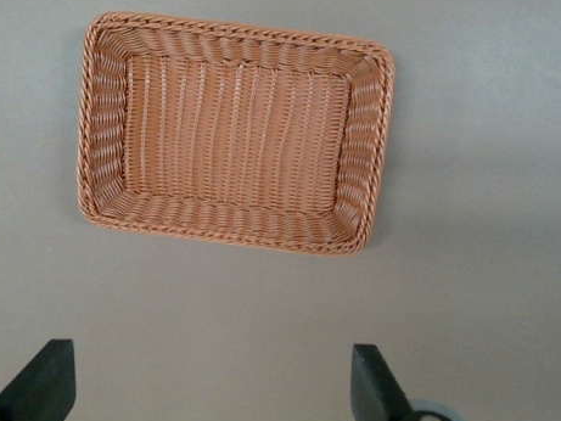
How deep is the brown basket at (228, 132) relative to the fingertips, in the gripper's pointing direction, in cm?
43.4 centimeters.
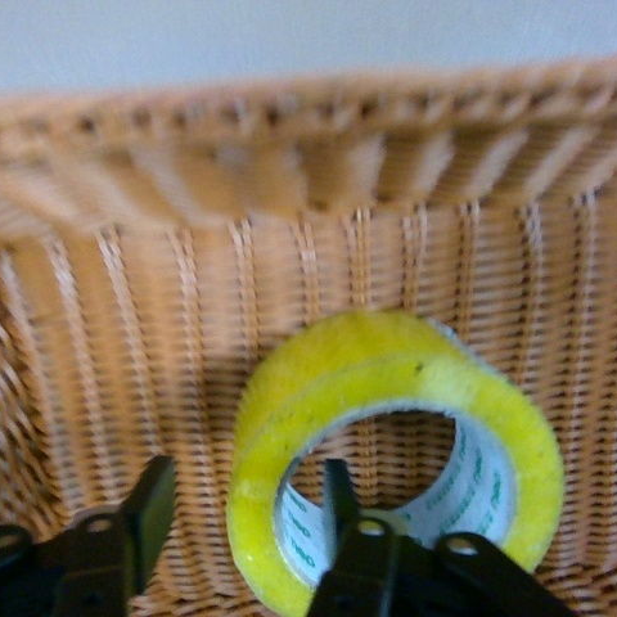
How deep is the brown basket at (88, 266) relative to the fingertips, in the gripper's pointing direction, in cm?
3.2 centimeters.
